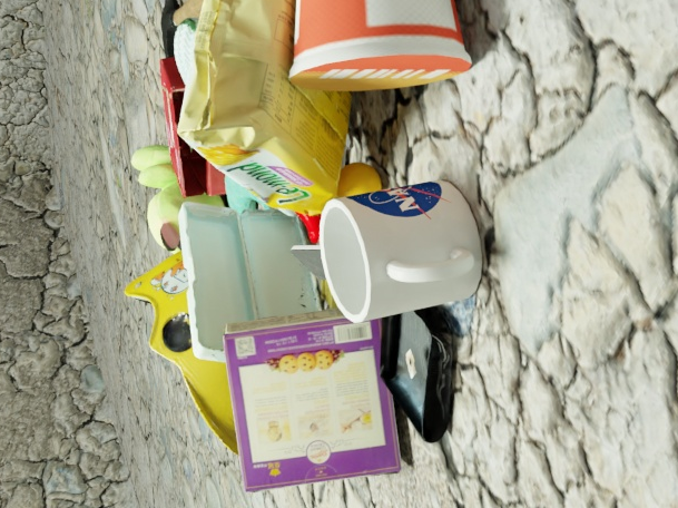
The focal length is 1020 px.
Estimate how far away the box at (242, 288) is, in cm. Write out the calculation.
Edges: (219, 206), (219, 361)
Actual size ≈ 15.6 cm
Size in the image = 361 − 206 = 155 px
Depth = focal length × actual size ÷ size in the image = 1020 × 15.6 ÷ 155 = 102.7 cm
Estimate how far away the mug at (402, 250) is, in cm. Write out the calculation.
Edges: (322, 266), (480, 234)
Actual size ≈ 11.8 cm
Size in the image = √((480 − 322)² + (266 − 234)²) = 161 px
Depth = focal length × actual size ÷ size in the image = 1020 × 11.8 ÷ 161 = 74.8 cm
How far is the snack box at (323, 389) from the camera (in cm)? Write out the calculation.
Edges: (299, 314), (322, 481)
Actual size ≈ 15.2 cm
Size in the image = √((322 − 299)² + (481 − 314)²) = 169 px
Depth = focal length × actual size ÷ size in the image = 1020 × 15.2 ÷ 169 = 91.7 cm
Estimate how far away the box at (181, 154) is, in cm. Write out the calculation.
Edges: (160, 60), (217, 196)
Actual size ≈ 18.8 cm
Size in the image = √((217 − 160)² + (196 − 60)²) = 147 px
Depth = focal length × actual size ÷ size in the image = 1020 × 18.8 ÷ 147 = 130.4 cm
